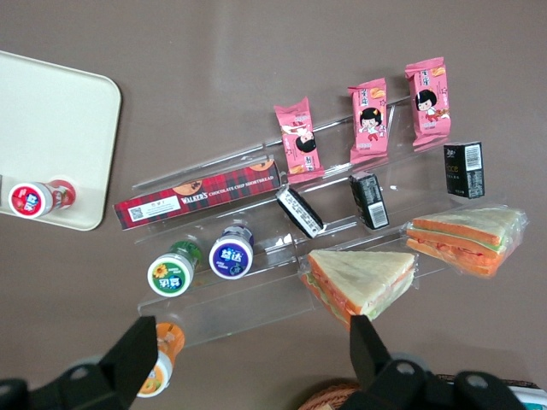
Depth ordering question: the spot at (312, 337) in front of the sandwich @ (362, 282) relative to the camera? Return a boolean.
False
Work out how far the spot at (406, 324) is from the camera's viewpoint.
62.2 centimeters.
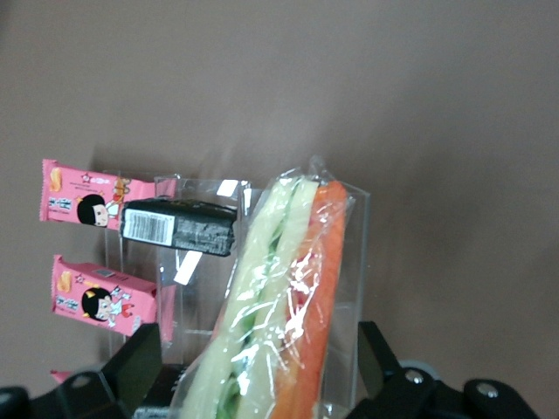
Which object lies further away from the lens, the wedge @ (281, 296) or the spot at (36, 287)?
The spot at (36, 287).
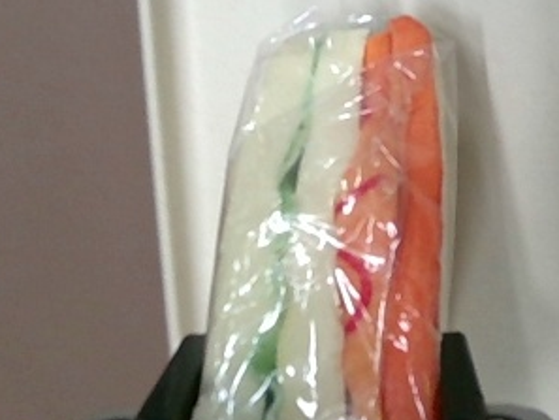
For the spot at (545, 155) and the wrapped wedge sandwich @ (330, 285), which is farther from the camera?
The spot at (545, 155).
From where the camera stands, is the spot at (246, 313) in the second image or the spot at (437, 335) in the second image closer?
The spot at (246, 313) in the second image.
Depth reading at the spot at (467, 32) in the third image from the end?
53.9 centimeters.
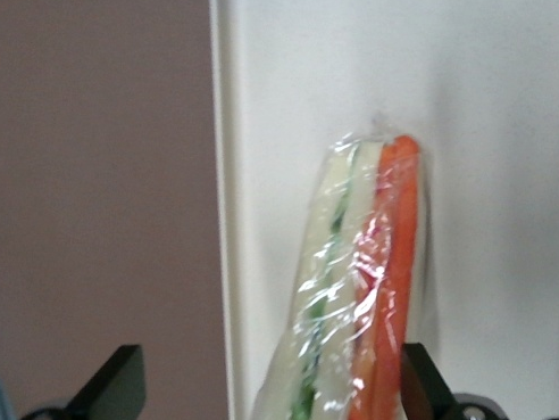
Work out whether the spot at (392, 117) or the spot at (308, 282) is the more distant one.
The spot at (392, 117).
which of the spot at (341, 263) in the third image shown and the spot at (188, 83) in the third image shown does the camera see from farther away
The spot at (188, 83) in the third image shown.
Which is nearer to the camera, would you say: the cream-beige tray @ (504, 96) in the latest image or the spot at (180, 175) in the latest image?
The cream-beige tray @ (504, 96) in the latest image.
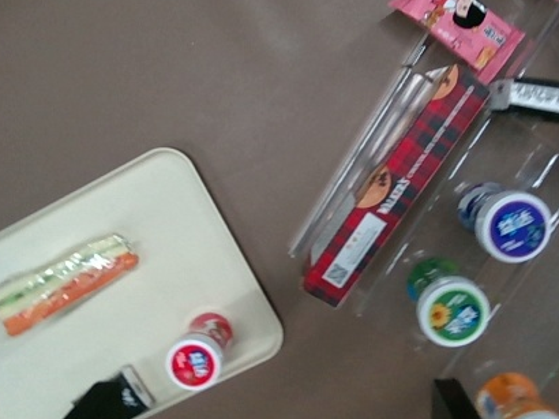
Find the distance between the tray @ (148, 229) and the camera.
59.9 centimeters.
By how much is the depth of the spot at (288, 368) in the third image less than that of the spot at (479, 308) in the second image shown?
20.5 centimeters.
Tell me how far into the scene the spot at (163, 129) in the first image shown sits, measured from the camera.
55.7 centimeters.
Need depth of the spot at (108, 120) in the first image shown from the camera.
55.0 centimeters.
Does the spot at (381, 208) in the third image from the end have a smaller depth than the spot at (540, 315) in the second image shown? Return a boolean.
True
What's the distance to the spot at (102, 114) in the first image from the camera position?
54.9 centimeters.
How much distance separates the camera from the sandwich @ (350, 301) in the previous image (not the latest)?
16.7 centimeters.
